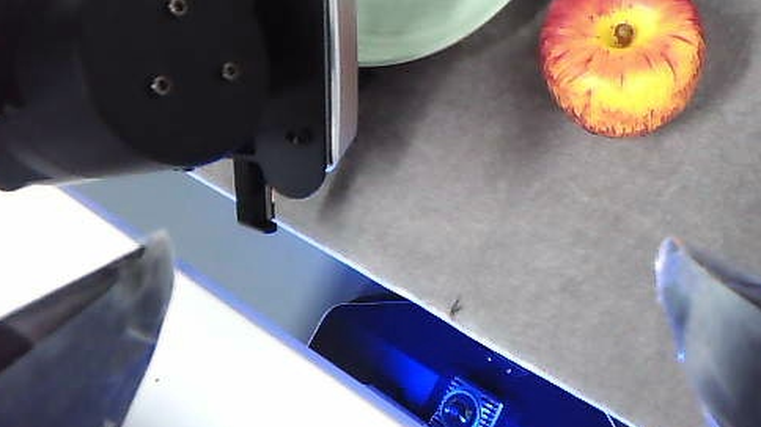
The axial distance from the jaws to the apple seen at (621, 51) is 16.3 centimeters.
To grasp the apple seen at (621, 51), the jaws have to slide right.
